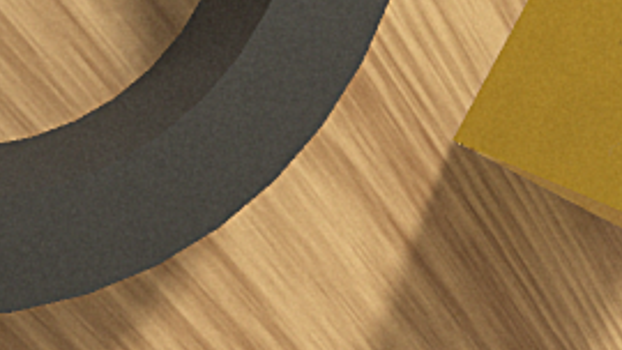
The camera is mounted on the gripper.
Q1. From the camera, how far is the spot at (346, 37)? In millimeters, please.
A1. About 108 mm

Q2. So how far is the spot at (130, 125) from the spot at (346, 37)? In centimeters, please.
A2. About 3 cm

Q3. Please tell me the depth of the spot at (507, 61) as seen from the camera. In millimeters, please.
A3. About 144 mm

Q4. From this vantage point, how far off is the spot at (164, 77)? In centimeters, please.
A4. About 12 cm

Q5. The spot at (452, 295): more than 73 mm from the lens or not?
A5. Yes

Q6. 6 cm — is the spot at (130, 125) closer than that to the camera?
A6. No

